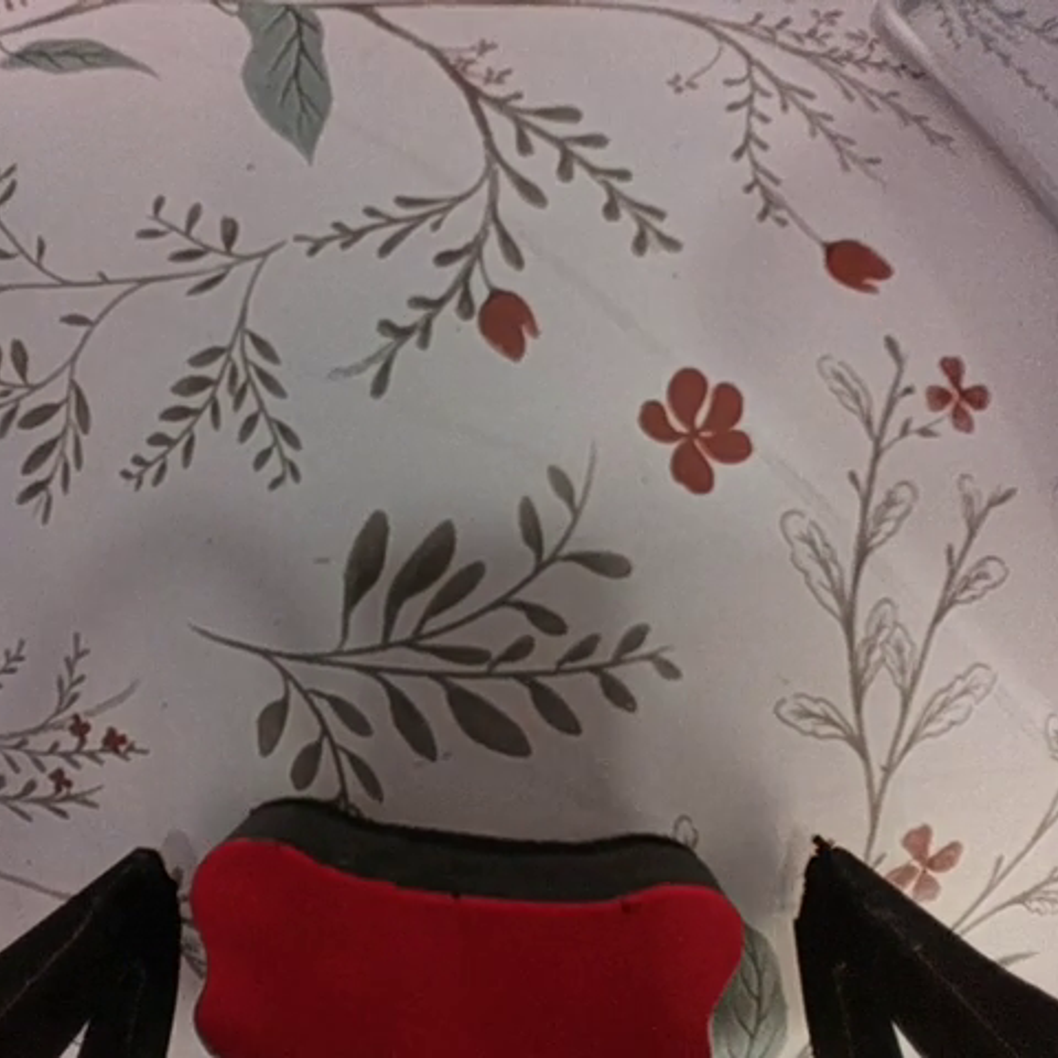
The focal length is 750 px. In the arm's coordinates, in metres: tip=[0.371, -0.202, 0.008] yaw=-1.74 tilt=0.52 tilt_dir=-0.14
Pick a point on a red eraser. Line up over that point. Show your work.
Red eraser: at (461, 979)
Going straight down, the gripper lands at: (489, 899)
Gap right in the image ≈ -0.002 m
Gap up in the image ≈ -0.004 m
Image right, in the arm's axes = (cos(yaw), sin(yaw)) = (cos(-1.74), sin(-1.74)) = (-0.168, -0.986)
Image up, in the arm's axes = (-sin(yaw), cos(yaw)) = (0.986, -0.168)
Move = gap right · image right + gap up · image up = -0.002 · (-0.168, -0.986) + (-0.004) · (0.986, -0.168) = (-0.004, 0.003) m
New position = tip + move = (0.371, -0.202) + (-0.004, 0.003) = (0.367, -0.199) m
Distance to move = √((-0.004)² + 0.003²) = 0.005 m
Lined up already (within 0.02 m)? 0.005 < 0.02, so yes
